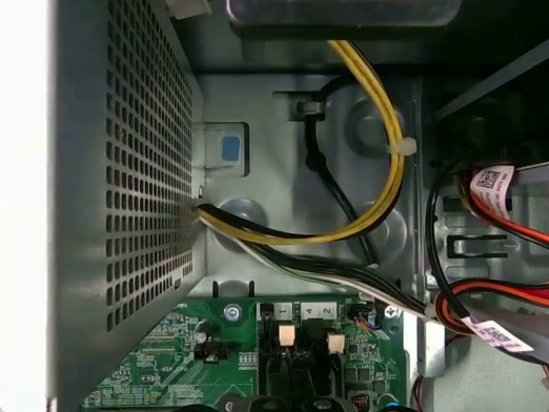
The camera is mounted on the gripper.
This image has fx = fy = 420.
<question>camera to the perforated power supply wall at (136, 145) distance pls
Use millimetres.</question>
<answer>89 mm</answer>
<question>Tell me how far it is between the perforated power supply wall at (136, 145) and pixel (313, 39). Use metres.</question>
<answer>0.048 m</answer>
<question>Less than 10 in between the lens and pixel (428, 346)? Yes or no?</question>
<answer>yes</answer>
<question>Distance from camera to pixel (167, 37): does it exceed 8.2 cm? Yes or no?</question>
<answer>yes</answer>
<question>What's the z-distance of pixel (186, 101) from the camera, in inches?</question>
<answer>6.0 in</answer>
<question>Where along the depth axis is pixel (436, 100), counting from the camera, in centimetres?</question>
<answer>20.5 cm</answer>
